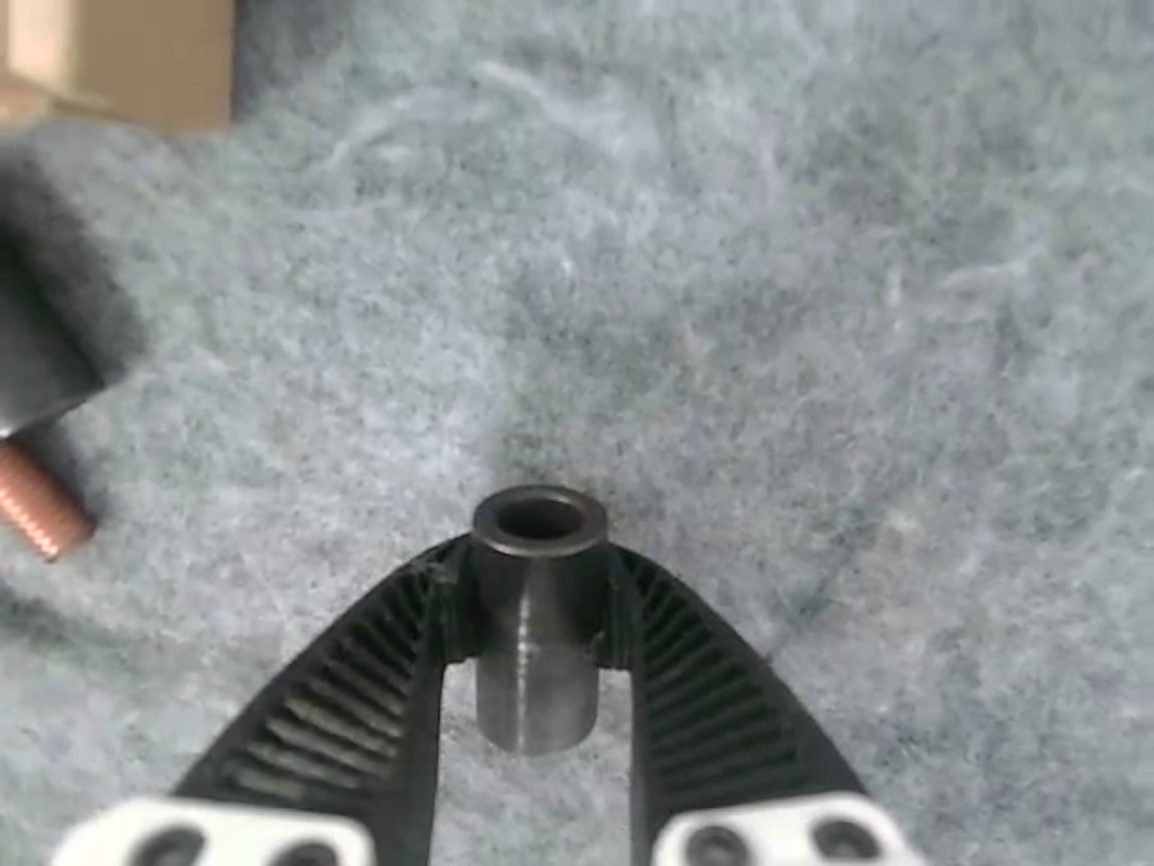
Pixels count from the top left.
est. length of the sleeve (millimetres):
39
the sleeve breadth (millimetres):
17
